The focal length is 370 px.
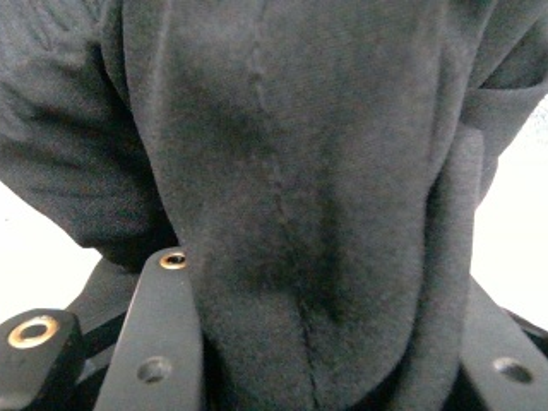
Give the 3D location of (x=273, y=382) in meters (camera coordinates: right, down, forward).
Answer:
(0.000, 0.029, 0.061)

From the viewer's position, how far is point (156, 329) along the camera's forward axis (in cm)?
6.4

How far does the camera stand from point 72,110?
0.091 meters

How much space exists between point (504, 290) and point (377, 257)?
282mm

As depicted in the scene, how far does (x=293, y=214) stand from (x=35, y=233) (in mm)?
202

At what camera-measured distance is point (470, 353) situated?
61 millimetres

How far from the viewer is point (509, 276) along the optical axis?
290mm

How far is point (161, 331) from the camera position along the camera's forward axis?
64 millimetres

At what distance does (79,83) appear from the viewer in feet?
0.294

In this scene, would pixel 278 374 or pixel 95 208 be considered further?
pixel 95 208

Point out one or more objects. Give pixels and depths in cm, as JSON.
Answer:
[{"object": "black garment", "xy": [307, 213], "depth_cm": 5.5}]

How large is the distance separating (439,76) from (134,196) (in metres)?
0.081

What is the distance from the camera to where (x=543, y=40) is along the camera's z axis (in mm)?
76

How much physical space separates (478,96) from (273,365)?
64 mm

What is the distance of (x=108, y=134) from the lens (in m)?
0.096

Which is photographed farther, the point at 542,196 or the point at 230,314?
the point at 542,196

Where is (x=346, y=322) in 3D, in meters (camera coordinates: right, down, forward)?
(0.011, 0.018, 0.058)
